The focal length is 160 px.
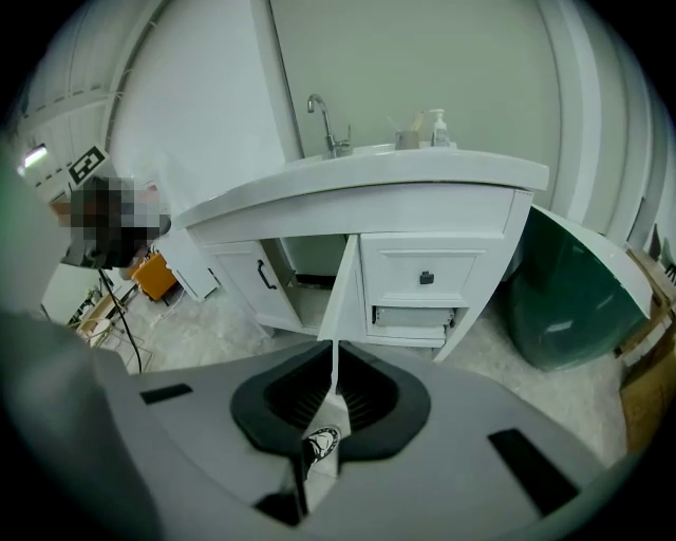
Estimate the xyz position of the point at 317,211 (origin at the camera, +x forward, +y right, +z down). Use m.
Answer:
(0.312, -0.041, -0.110)

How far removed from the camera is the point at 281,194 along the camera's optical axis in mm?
286

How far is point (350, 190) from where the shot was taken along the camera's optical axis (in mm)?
268

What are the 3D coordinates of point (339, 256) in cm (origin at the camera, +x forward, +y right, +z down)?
(99.0, 1.0, -6.2)

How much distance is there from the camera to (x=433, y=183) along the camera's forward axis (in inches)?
8.72

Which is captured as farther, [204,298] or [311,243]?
[204,298]

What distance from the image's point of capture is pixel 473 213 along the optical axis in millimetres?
230

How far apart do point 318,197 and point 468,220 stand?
28.7cm

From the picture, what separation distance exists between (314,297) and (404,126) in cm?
91.8

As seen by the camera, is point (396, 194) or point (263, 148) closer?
point (396, 194)

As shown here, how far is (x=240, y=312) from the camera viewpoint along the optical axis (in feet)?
3.616

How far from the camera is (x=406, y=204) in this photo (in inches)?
10.18

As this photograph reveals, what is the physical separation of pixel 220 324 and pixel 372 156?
4.600 ft

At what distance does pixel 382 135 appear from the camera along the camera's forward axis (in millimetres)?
627

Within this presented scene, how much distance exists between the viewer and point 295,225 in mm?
347

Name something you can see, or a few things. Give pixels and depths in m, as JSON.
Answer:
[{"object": "sink", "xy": [401, 174], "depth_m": 0.223}]

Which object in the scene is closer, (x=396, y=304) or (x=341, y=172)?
(x=341, y=172)

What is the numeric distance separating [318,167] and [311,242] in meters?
0.744
